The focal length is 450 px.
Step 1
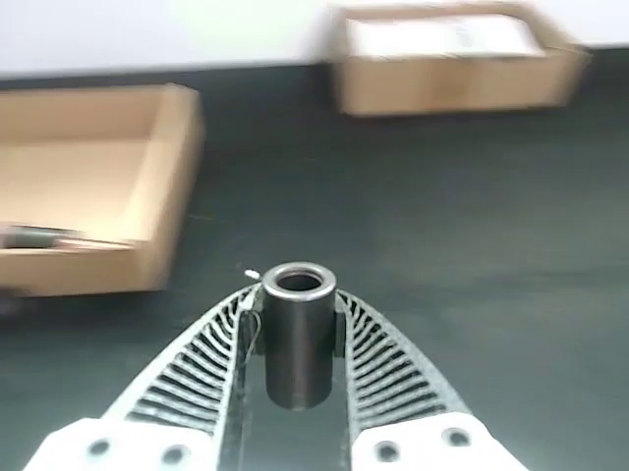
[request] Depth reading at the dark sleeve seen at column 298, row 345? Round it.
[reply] 12cm or so.
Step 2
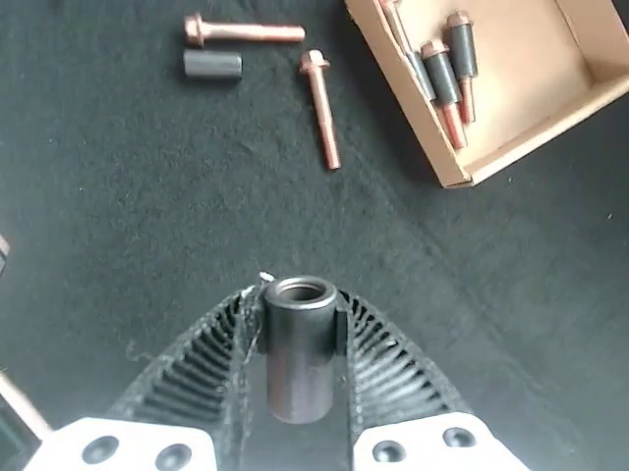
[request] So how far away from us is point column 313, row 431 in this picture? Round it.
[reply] 30cm or so.
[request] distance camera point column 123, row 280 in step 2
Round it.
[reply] Roughly 29cm from the viewpoint.
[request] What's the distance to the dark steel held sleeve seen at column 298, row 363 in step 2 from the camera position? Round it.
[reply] Roughly 12cm from the viewpoint.
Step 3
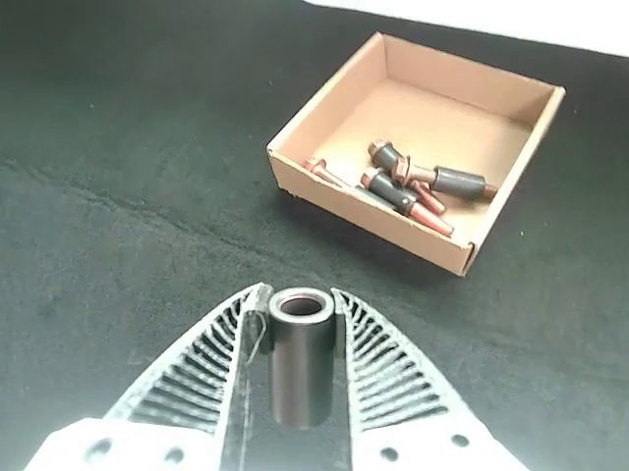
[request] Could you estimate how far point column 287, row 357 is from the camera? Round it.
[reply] I'd say 12cm.
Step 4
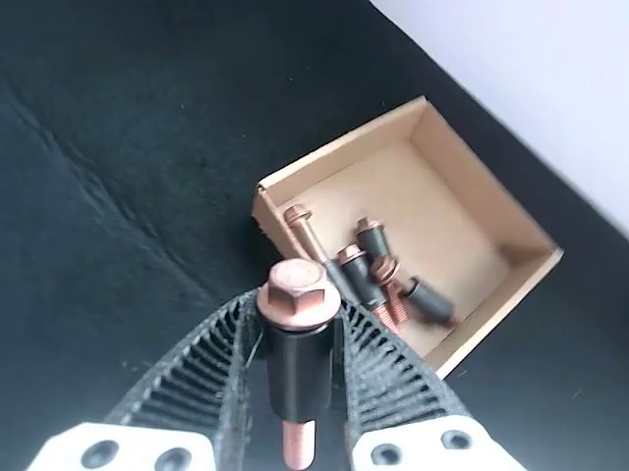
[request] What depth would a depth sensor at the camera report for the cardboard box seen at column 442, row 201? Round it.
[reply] Looks like 36cm.
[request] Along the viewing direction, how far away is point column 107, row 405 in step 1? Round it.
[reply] Roughly 22cm.
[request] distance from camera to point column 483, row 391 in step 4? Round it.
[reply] It's roughly 31cm from the lens.
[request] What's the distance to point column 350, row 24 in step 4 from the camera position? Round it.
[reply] I'd estimate 45cm.
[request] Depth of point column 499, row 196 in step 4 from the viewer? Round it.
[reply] That's 33cm.
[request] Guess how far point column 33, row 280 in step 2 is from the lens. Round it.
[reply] The depth is 27cm.
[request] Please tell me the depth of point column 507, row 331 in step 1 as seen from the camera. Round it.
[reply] It's about 24cm away.
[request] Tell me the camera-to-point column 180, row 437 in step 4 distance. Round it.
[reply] Point column 180, row 437 in step 4 sits about 7cm away.
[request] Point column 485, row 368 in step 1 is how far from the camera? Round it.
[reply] Its depth is about 23cm.
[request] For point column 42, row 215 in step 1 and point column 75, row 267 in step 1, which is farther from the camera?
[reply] Point column 42, row 215 in step 1 is deeper.
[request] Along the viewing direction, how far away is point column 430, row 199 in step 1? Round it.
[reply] Approximately 32cm.
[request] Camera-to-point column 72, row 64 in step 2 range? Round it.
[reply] 29cm, roughly.
